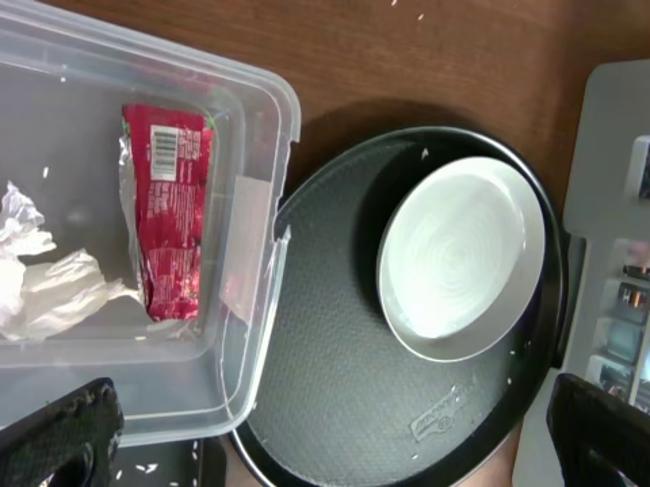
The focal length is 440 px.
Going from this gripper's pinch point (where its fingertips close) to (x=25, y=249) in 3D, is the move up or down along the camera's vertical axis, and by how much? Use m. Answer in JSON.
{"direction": "up", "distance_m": 0.031}

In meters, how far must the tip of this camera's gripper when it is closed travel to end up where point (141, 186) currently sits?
0.224

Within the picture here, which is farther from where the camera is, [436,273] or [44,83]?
[436,273]

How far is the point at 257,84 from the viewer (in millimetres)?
204

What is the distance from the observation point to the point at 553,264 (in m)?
0.445

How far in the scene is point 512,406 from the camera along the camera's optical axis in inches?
18.50

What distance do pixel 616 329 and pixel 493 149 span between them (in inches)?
8.56

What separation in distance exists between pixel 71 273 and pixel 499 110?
36.6cm

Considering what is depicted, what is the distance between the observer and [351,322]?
1.229 feet

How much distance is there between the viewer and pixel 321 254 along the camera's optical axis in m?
0.351

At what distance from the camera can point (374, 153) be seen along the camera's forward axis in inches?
13.77

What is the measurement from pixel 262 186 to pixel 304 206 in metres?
0.098

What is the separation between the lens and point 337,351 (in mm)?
374

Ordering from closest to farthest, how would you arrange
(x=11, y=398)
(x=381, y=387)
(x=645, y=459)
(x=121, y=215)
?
(x=645, y=459) → (x=11, y=398) → (x=121, y=215) → (x=381, y=387)

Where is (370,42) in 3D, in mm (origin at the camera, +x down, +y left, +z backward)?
(-154, -35, -336)

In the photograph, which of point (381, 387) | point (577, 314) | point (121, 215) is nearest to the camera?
point (121, 215)

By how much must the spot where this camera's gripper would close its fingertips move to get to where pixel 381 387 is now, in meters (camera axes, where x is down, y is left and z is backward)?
(0.098, -0.050, -0.306)

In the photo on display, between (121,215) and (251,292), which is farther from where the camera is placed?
(121,215)

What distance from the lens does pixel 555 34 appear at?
0.412 metres

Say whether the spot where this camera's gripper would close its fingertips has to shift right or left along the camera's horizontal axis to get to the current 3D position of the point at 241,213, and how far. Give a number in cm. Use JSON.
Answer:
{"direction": "left", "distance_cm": 5.3}

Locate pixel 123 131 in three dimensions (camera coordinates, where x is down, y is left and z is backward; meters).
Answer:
(-0.068, 0.122, -0.270)

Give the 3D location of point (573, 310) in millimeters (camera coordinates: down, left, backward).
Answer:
(70, -260, -449)

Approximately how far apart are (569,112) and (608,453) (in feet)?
1.468

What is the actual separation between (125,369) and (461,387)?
1.039ft

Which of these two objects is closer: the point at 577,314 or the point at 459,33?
the point at 459,33

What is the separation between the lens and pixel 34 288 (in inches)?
9.81

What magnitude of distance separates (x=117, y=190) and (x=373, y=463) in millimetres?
329
